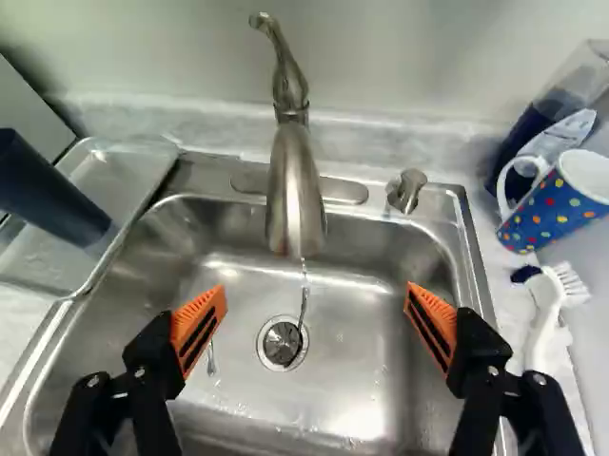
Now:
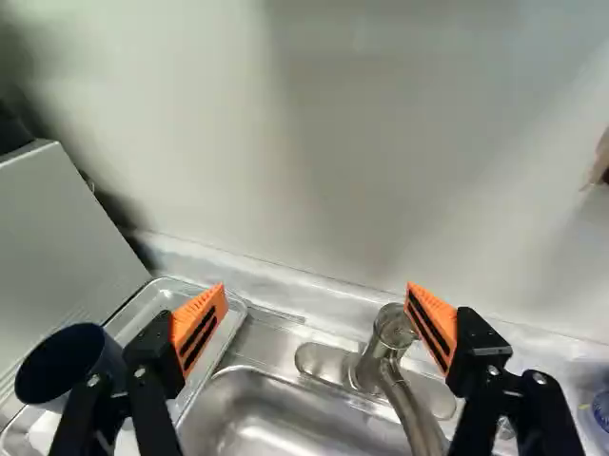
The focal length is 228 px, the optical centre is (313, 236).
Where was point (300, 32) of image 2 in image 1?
out of view
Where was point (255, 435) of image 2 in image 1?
[216, 264]
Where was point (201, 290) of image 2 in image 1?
[131, 144]
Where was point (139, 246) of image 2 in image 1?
[54, 108]
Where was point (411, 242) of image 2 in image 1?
[306, 18]
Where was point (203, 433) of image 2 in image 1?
[162, 255]
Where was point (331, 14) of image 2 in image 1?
out of view
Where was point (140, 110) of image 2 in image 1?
out of view
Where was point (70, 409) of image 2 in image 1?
on the gripper
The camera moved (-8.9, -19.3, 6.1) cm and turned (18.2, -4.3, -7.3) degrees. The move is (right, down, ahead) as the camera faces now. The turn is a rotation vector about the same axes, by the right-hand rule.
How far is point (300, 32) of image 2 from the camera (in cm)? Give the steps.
In image 1: out of view, so can't triangulate
Depth by eye ≈ 20.6 cm
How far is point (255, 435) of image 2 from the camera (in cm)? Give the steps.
In image 1: (216, 264)
Lens distortion: small
Without the rotation = (216, 264) rotated by (-18.2, 4.3, 7.3) degrees = (221, 328)
Parallax in y = 328 − 435 = -107 px
Pixels from centre = 328 − 236 = 92 px
Depth = (focal length × move down − pixels from centre × move ahead) / parallax = (228 × (-19.3) − 92 × 6.1) / (-107) = (-4400.4 − 561.2) / (-107) = -4961.6 / (-107) = 46.4 cm
